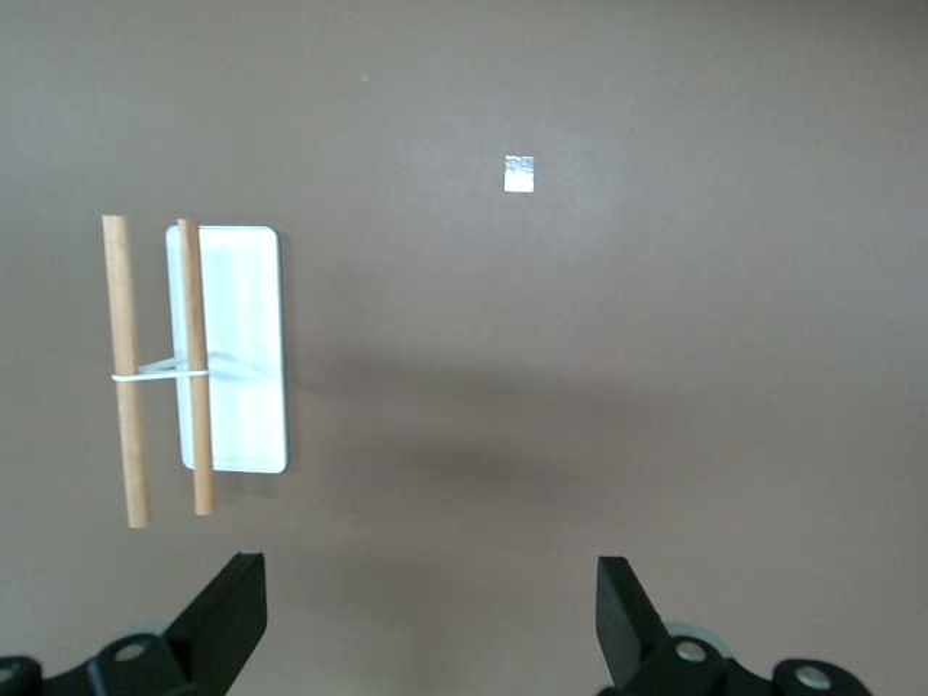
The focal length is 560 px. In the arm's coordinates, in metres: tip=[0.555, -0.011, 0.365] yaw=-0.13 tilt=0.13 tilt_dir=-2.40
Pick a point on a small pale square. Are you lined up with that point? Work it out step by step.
Small pale square: pixel (521, 174)
Spot straight below the gripper: (491, 345)
Offset right in the image ≈ 0.029 m
Offset up in the image ≈ 0.152 m
Image right, in the arm's axes = (cos(yaw), sin(yaw)) = (cos(-0.13), sin(-0.13)) = (0.992, -0.130)
Image up, in the arm's axes = (-sin(yaw), cos(yaw)) = (0.130, 0.992)
Move = offset right · image right + offset up · image up = 0.029 · (0.992, -0.130) + 0.152 · (0.130, 0.992) = (0.049, 0.147) m
Goal = tip + move = (0.555, -0.011) + (0.049, 0.147) = (0.604, 0.136) m
Distance to move = √(0.049² + 0.147²) = 0.155 m
Lined up (within 0.02 m)? 0.155 ≥ 0.02, so no
